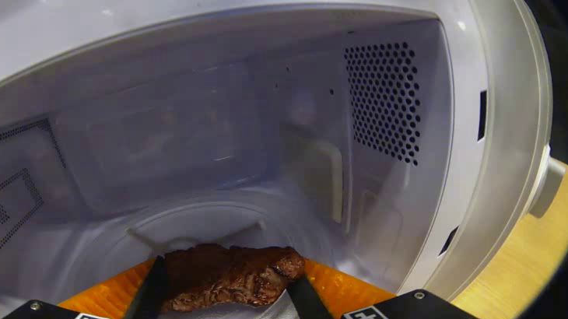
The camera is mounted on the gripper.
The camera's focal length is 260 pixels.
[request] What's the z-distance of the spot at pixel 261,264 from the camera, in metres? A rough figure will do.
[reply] 0.11 m or so.
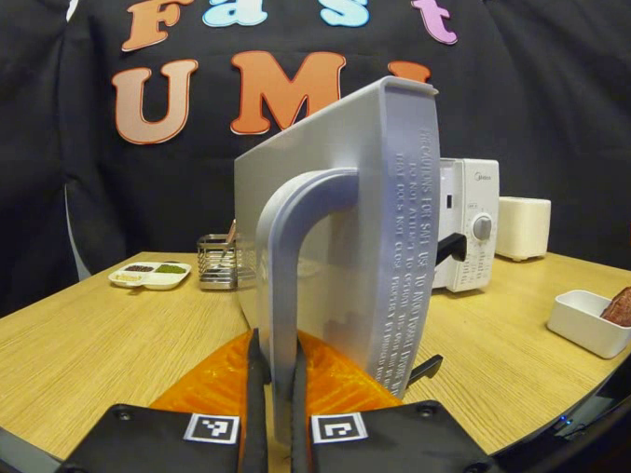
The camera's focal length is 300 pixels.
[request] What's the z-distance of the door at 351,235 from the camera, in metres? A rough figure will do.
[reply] 0.12 m or so.
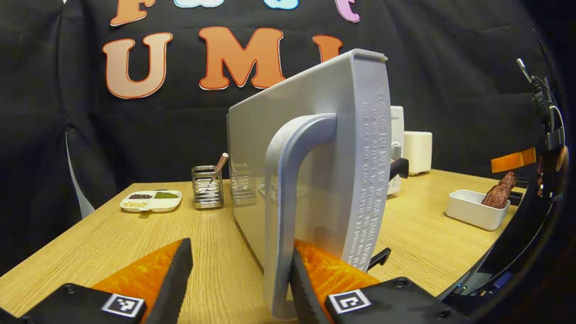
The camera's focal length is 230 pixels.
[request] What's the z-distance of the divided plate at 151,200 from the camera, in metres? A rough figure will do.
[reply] 0.51 m or so.
